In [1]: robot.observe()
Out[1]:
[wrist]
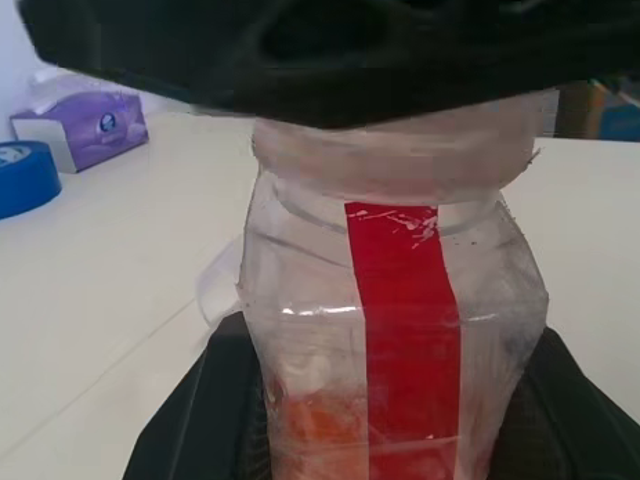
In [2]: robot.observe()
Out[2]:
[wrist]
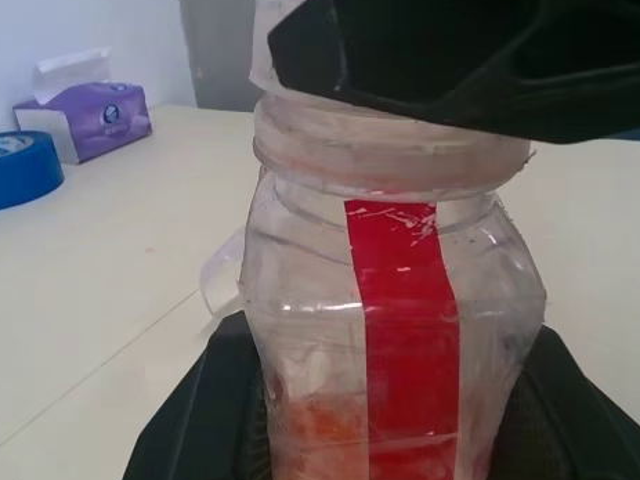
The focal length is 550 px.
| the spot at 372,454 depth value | 2.7 inches |
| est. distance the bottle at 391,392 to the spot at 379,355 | 0.2 inches |
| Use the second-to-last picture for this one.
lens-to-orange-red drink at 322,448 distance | 2.6 inches |
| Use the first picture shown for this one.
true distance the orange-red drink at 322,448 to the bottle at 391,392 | 0.5 inches |
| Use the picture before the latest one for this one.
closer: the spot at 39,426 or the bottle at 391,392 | the bottle at 391,392 |
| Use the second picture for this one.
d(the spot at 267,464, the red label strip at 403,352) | 1.0 inches |
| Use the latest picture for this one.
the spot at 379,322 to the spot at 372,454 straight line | 0.8 inches |
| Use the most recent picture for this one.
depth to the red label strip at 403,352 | 2.4 inches |
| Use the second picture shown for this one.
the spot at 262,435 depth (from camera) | 2.7 inches |
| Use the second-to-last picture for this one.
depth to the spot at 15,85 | 25.3 inches |
